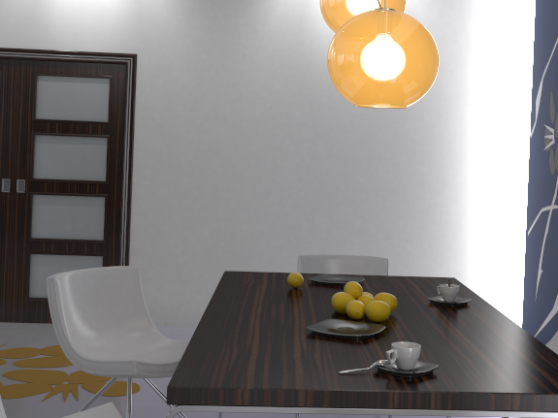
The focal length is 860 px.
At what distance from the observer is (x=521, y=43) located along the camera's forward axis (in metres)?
6.53

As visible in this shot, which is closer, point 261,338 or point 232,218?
point 261,338

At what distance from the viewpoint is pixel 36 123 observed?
661 centimetres

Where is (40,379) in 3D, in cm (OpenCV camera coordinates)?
(-136, 98, 513)

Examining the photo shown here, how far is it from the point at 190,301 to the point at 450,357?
14.1ft

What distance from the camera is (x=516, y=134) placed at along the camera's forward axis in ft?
21.6

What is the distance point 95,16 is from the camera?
21.4 ft

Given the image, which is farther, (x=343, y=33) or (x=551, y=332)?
(x=551, y=332)

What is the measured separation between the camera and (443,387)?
2.21 meters

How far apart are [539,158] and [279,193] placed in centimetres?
196

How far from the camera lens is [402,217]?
6622 millimetres

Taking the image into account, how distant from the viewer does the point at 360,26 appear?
2.59 metres

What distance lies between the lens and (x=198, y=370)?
91.5 inches

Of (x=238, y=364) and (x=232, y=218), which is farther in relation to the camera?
(x=232, y=218)

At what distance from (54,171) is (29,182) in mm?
202

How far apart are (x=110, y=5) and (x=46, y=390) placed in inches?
118

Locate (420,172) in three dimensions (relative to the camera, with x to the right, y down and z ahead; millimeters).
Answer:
(1097, -284, 6598)

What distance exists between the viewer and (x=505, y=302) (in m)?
6.66

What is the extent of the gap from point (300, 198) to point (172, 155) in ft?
3.36

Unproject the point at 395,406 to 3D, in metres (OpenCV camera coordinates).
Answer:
(0.29, 0.50, 2.17)

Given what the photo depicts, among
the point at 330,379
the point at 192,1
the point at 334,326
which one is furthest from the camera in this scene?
the point at 192,1

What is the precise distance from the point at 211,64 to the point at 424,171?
183 cm

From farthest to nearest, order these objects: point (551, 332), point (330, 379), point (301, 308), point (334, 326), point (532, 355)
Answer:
point (551, 332) → point (301, 308) → point (334, 326) → point (532, 355) → point (330, 379)
